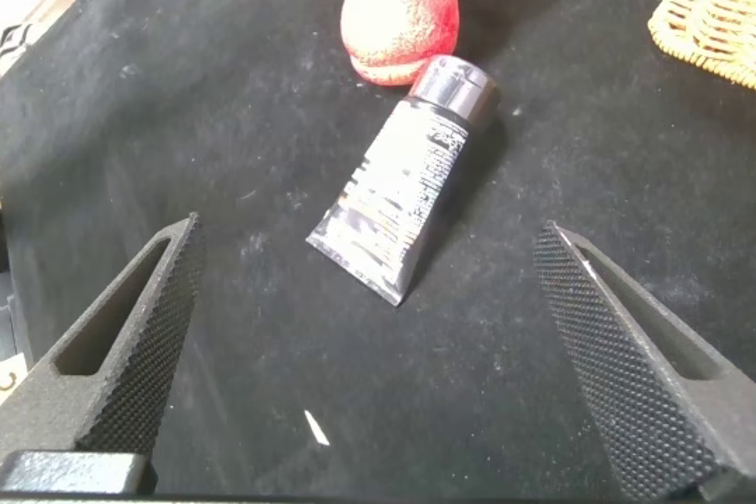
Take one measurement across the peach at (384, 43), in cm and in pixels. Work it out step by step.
Physical span: about 6.8 cm
Endpoints: (343, 43), (457, 43)
Span in pixels = 457 - 343 = 114 px
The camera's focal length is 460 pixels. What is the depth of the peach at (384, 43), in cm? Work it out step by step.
Distance from the camera = focal length * physical span / span in pixels = 460 * 6.8 / 114 = 27.4 cm
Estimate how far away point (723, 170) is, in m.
0.203
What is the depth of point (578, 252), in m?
0.106
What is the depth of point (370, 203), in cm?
25.9
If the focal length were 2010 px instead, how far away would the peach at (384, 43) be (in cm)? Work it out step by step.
Distance from the camera = focal length * physical span / span in pixels = 2010 * 6.8 / 114 = 119.9 cm
